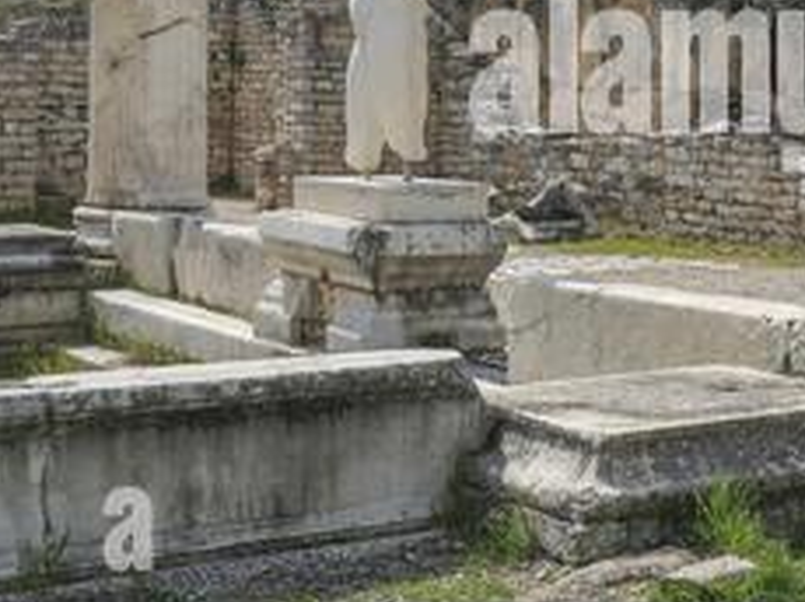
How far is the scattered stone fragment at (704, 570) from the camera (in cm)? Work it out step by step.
Edges: (664, 580), (753, 561)
True span ≈ 23.3 cm
Span in pixels = √((753 − 664)² + (580 − 561)²) = 91 px
Focal length ≈ 1750 px
Depth = focal length × true span / span in pixels = 1750 × 23.3 / 91 = 448.1 cm
